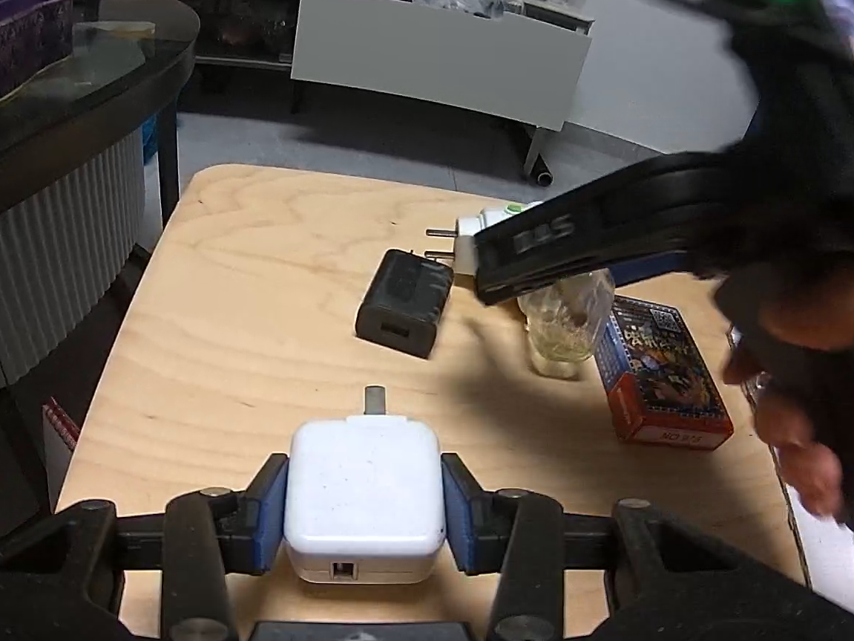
Grasp planning: width of the white charger box at (x=364, y=506)? (Unit: centimetres) Width-wise, the white charger box at (x=364, y=506) comes in at 3.8cm.
With the gripper opened to 4.6cm, will the small black adapter fit between the fingers? (Y/N) Y.
depth from camera for the white charger box at (x=364, y=506)
(Unit: centimetres) From where the picture was taken, the white charger box at (x=364, y=506) is about 12.7cm away.
What distance is the small black adapter from the camera at? (Unit: centimetres) Measured from the camera, the small black adapter is 23.6cm away.
